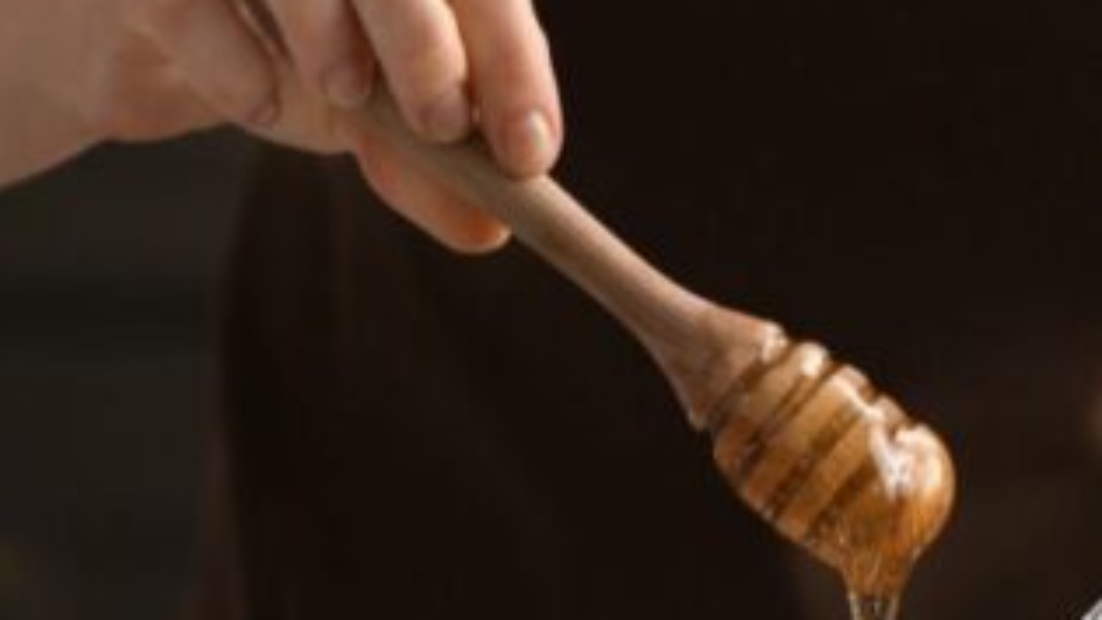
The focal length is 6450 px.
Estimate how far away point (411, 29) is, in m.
1.24
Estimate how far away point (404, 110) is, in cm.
125.8
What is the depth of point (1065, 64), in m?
1.47
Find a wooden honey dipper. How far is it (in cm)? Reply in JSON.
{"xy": [732, 380], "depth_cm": 124.5}
